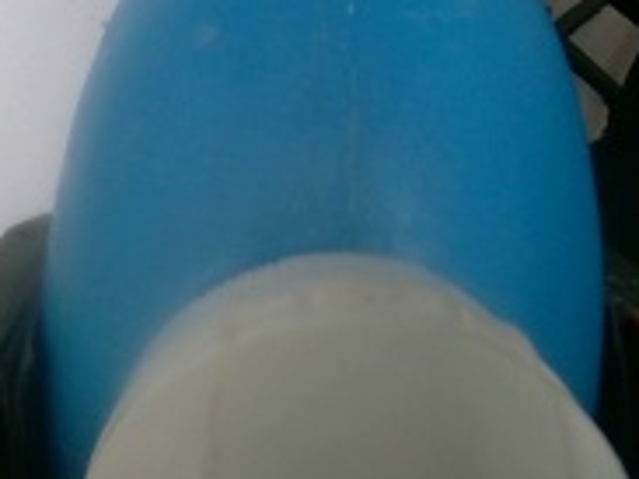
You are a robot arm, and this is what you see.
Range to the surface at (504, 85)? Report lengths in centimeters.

8.1

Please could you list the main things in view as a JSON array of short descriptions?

["large rounded blue object", "rounded off-white object", "pale area at upper left", "dark shapes at the sides"]

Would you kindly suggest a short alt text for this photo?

Close-up of a rounded blue object behind a cream-coloured dome

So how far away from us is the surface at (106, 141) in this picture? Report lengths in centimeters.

8.0

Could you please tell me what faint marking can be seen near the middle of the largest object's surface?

A faint vertical line

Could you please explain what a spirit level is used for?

A spirit level is used to check whether a surface is perfectly horizontal or vertical.

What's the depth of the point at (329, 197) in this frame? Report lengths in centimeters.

7.2

